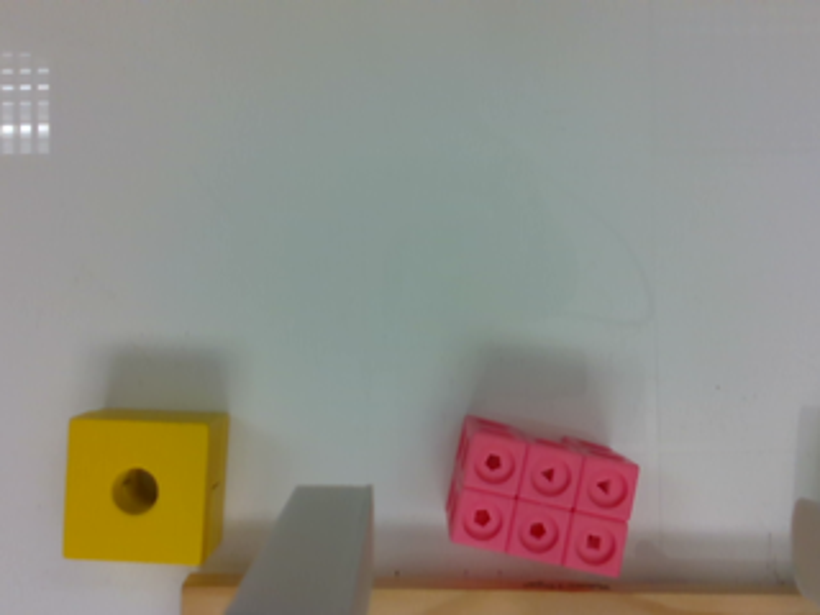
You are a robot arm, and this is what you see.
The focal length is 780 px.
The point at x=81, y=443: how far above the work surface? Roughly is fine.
0.03 m
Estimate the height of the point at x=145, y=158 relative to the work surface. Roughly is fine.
0.00 m
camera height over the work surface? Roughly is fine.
0.31 m
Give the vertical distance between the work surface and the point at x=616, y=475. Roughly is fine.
0.04 m
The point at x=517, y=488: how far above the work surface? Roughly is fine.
0.04 m
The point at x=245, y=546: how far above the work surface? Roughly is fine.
0.00 m
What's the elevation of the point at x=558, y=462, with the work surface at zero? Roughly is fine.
0.04 m
